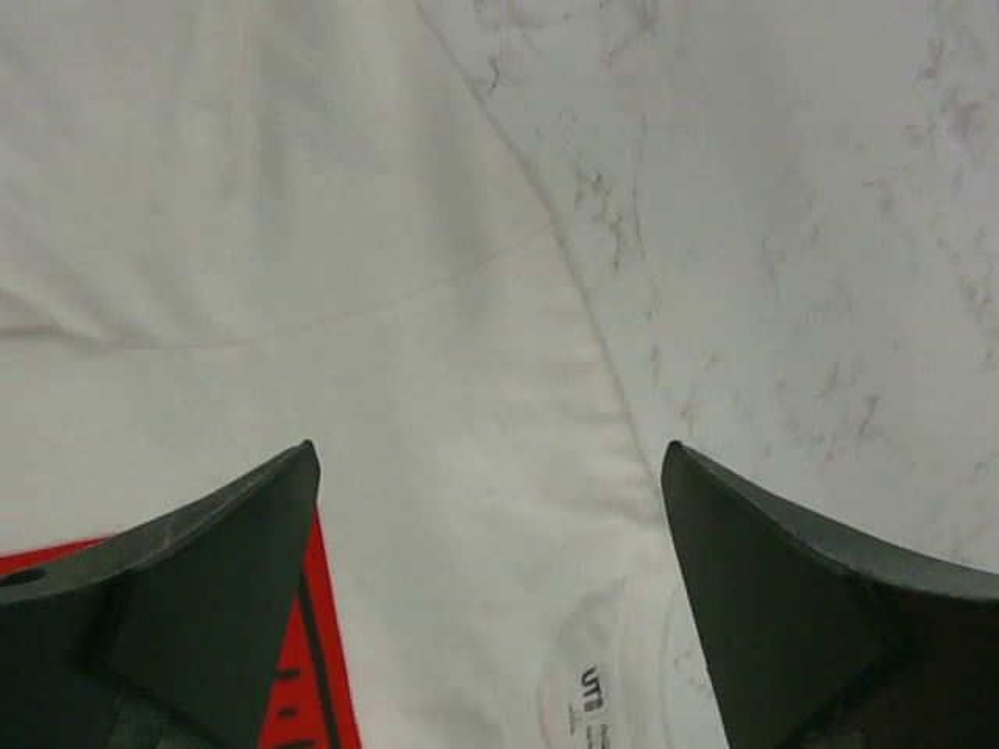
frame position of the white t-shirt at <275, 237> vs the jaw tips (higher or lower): Higher.
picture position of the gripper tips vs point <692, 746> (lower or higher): Higher.
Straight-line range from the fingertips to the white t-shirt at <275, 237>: 17.2 centimeters.
